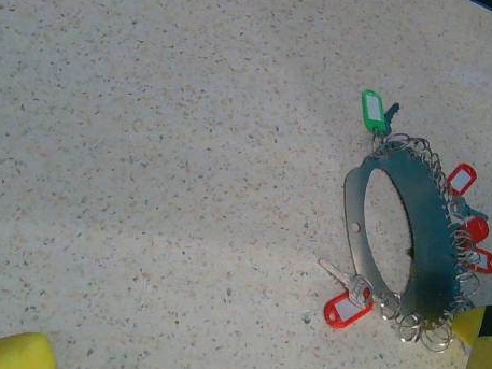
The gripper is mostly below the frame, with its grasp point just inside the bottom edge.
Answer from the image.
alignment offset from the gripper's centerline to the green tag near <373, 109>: 0.11 m to the right; 0.03 m down.
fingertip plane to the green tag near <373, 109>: 0.34 m.
